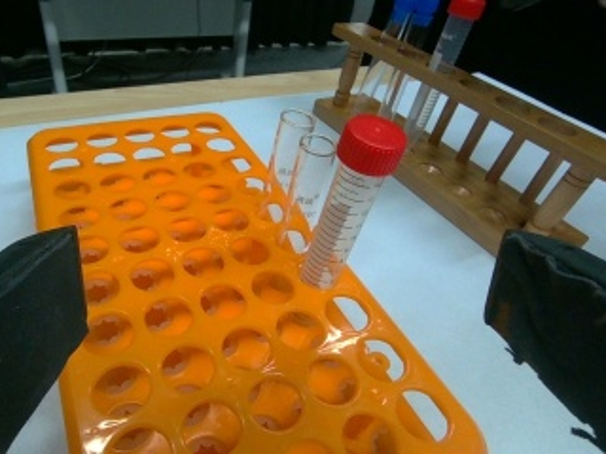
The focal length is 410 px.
1. Let's figure out how wide the red cap located at 372,140 is. Give it in mm.
20
